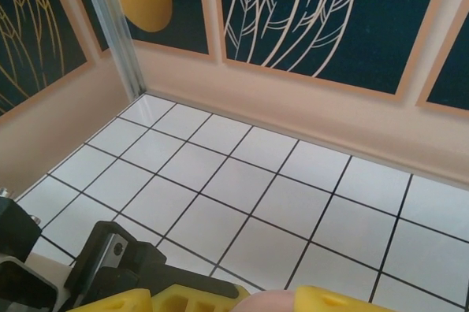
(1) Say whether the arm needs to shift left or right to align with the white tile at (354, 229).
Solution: Right.
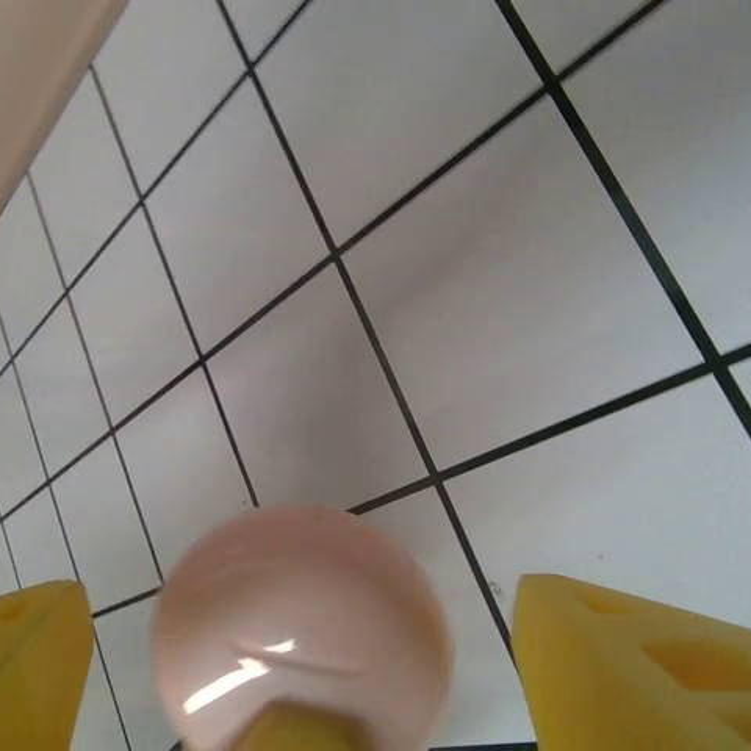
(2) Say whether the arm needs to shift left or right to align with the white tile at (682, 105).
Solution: Right.
